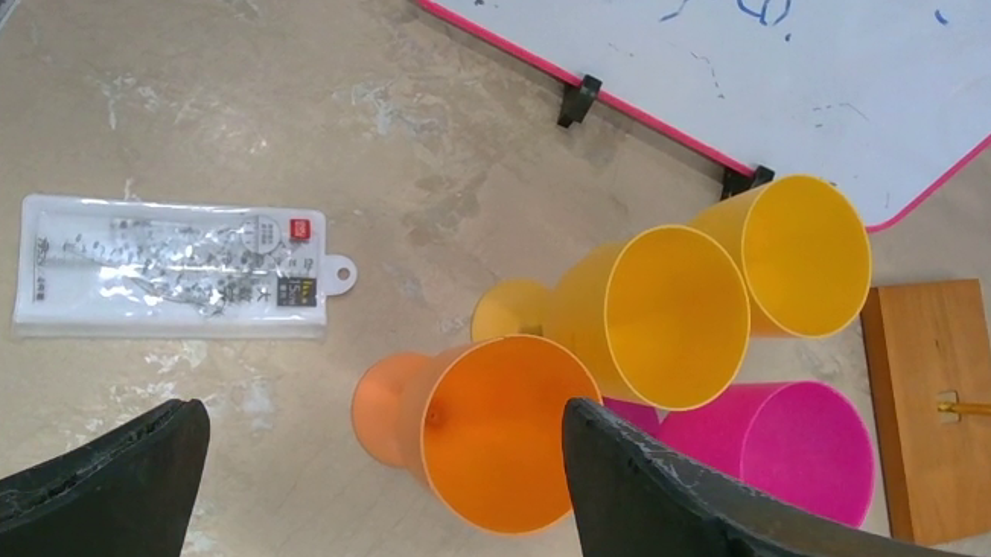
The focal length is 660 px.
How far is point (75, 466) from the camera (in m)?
0.10
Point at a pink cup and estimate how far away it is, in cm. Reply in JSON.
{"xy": [780, 432], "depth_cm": 36.2}
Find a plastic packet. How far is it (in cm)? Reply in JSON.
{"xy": [162, 271], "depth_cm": 38.8}
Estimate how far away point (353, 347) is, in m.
0.42
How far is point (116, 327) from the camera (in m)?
0.38
